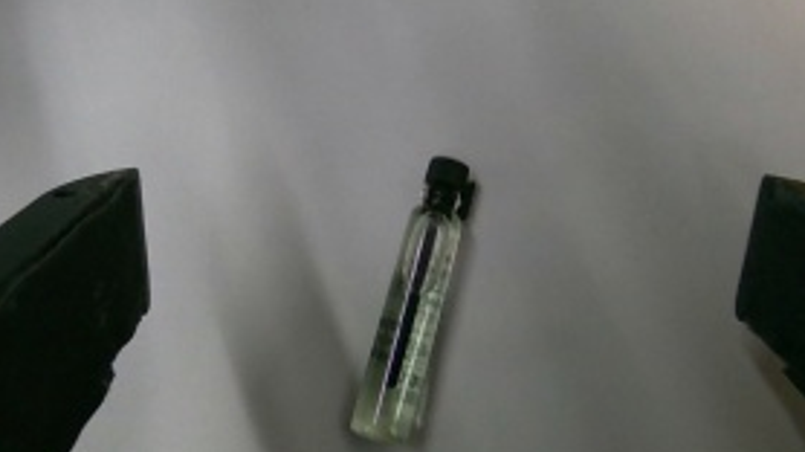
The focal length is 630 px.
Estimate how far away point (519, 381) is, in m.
0.115
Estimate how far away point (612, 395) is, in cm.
11.4
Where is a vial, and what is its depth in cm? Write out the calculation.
Location: (389, 407)
Endpoints: (381, 439), (460, 163)
Size in the image = √((460 − 381)² + (439 − 163)²) = 287 px
Physical size ≈ 5.1 cm
Depth = focal length × physical size ÷ size in the image = 630 × 5.1 ÷ 287 = 11.2 cm
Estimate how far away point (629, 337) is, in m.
0.117
